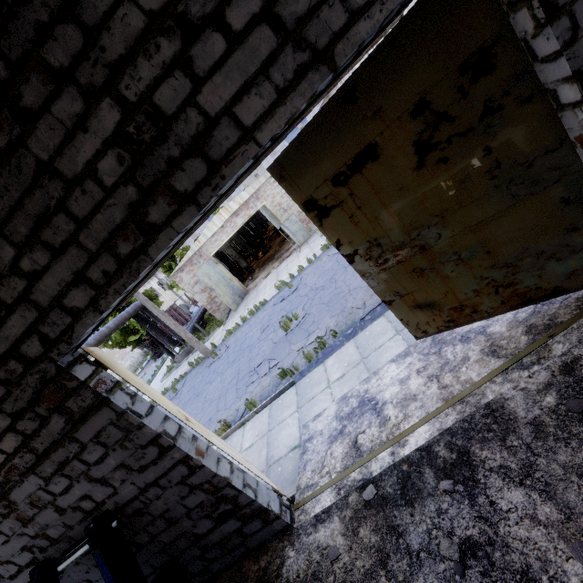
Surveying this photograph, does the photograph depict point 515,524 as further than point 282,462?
No

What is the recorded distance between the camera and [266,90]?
243cm

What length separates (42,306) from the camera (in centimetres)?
300

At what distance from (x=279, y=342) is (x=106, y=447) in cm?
738

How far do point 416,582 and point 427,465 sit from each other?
1098mm

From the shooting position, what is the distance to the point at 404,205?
3.85 metres

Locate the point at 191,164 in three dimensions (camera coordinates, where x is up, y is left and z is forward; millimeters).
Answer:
(1134, 890, 2602)

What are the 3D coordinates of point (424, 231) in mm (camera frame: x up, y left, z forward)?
(814, -1808, 3977)

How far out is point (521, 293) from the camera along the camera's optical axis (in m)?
4.05

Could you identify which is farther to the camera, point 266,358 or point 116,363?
point 266,358

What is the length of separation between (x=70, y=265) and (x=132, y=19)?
216 centimetres

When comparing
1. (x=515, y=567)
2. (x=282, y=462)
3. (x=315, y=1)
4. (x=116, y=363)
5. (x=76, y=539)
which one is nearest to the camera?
(x=315, y=1)

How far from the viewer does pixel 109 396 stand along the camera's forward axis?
3.43 m

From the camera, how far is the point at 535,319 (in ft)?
13.2

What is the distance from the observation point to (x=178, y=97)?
2.43m

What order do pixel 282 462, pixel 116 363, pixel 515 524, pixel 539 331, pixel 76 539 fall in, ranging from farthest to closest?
pixel 282 462
pixel 116 363
pixel 76 539
pixel 539 331
pixel 515 524

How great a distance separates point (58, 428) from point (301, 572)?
11.6 feet

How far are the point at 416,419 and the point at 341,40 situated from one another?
4.45m

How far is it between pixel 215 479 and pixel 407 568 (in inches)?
95.0

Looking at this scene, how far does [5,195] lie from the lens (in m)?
2.64

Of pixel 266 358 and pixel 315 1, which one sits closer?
pixel 315 1

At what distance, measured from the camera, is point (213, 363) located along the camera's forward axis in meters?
15.5

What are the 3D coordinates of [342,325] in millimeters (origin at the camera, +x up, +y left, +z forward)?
(-988, -1488, 8430)
